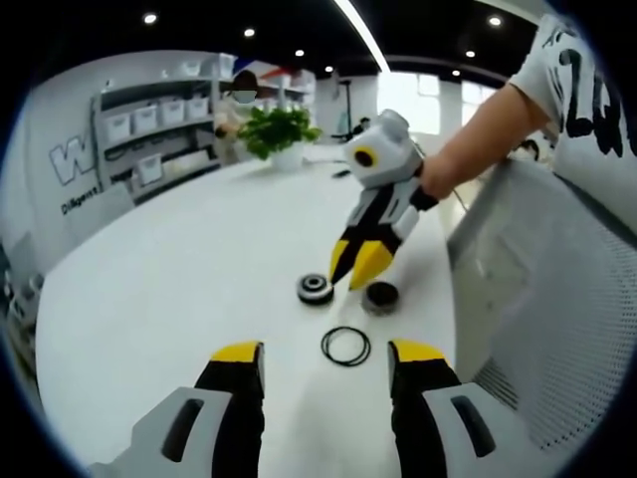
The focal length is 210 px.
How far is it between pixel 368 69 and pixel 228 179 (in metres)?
5.173

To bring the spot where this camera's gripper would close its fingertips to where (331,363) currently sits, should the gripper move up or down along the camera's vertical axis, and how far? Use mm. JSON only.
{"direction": "down", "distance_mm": 52}

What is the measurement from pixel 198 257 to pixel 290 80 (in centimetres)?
420.1

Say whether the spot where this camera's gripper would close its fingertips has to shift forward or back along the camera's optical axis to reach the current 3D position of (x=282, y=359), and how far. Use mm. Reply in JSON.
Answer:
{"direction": "forward", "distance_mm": 63}

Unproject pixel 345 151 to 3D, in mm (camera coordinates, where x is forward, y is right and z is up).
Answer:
(227, 27, 108)

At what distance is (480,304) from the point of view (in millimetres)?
235

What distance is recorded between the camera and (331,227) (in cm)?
40.2

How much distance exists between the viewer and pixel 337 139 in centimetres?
216.8

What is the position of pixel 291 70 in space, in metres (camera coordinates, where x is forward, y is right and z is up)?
(3.269, -0.660, 3.647)

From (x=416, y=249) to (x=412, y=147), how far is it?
0.580 feet

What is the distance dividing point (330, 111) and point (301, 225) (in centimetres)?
485.3

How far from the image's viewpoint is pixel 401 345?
3.85 inches

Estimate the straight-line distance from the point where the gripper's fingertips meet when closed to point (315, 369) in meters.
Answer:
0.079

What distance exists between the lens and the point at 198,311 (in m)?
0.230

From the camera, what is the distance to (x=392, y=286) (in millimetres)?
232

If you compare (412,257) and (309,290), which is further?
(412,257)

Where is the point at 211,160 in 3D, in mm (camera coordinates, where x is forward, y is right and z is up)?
(2295, -1426, 1080)

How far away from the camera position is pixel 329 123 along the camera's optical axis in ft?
14.248

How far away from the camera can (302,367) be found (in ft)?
0.563

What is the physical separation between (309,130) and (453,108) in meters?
4.979

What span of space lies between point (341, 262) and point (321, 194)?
15.04 inches

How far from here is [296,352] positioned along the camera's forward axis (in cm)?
18.7

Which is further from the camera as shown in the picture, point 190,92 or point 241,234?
point 190,92

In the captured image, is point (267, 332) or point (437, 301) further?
point (437, 301)

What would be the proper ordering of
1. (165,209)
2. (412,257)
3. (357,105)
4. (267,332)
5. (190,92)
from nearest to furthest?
(267,332)
(412,257)
(165,209)
(190,92)
(357,105)

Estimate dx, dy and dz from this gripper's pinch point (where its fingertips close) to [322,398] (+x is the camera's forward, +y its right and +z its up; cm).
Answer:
(2.9, -0.3, -7.1)

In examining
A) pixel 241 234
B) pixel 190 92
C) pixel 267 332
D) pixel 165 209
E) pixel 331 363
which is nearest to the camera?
pixel 331 363
